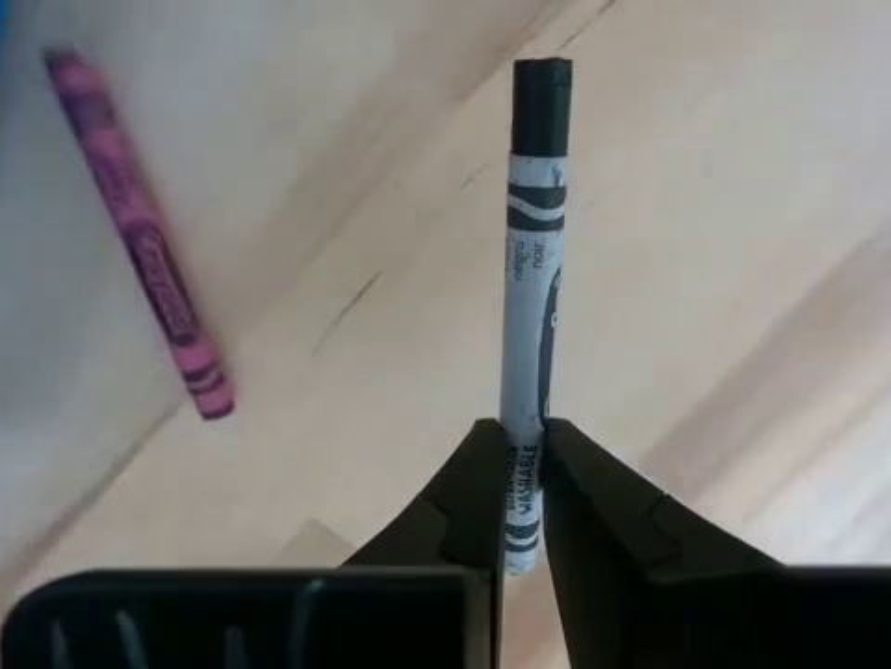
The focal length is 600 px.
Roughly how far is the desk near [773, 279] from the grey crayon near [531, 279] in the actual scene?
Approximately 11.0 cm
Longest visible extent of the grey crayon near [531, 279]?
Approximately 8.8 cm
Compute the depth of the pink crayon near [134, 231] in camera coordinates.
Approximately 12.7 cm
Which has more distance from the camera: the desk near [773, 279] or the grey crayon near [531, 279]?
The desk
